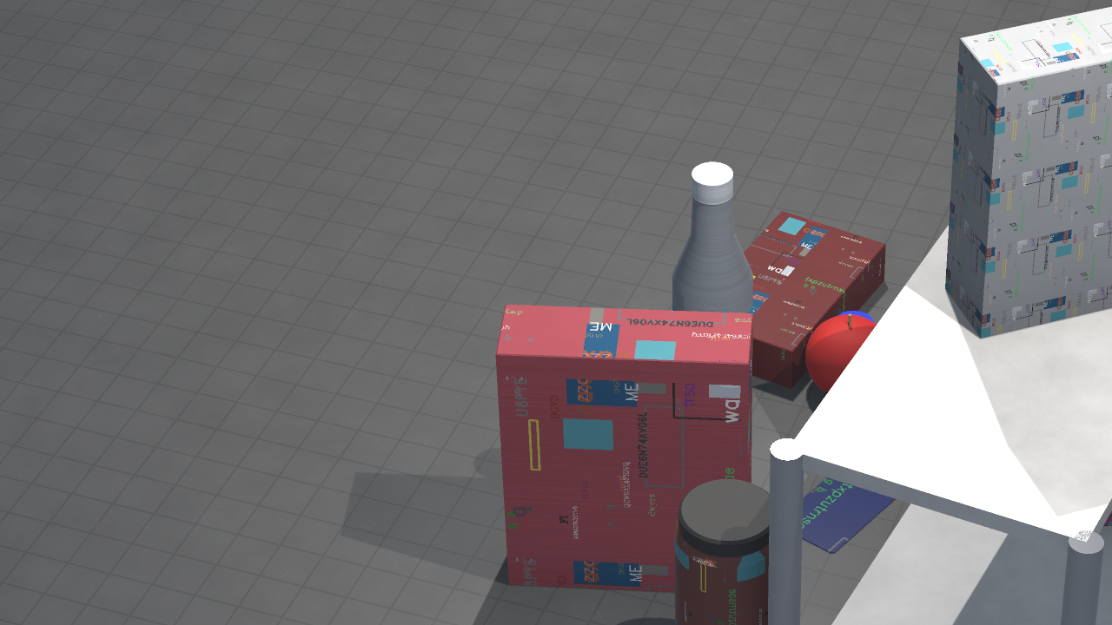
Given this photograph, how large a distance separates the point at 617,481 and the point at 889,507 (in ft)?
0.790

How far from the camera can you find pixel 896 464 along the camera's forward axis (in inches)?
74.43

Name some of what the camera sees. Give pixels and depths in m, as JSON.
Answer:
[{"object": "card", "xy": [838, 513], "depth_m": 2.210}, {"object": "jar", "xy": [722, 555], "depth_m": 1.969}]

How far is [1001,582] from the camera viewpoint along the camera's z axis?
2.128m

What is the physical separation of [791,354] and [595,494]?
0.276 m

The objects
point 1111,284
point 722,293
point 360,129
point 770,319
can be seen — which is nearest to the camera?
point 1111,284

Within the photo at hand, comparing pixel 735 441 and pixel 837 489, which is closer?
pixel 735 441

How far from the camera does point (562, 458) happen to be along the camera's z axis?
2.082 m

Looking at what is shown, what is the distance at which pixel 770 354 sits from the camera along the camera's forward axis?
7.610 ft

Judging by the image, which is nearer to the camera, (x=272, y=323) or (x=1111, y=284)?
(x=1111, y=284)

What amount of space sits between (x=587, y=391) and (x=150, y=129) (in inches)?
29.31

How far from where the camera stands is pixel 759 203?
2526 millimetres

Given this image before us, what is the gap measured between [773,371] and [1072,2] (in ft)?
2.063

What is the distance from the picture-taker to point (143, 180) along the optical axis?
258.3 cm

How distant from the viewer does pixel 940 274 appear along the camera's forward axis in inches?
80.58

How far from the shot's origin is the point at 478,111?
2.651 metres

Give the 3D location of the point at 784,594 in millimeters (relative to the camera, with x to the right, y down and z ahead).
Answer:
(150, 186, 1968)

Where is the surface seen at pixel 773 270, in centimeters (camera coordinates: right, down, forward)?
(17.4, -3.4, 238.8)
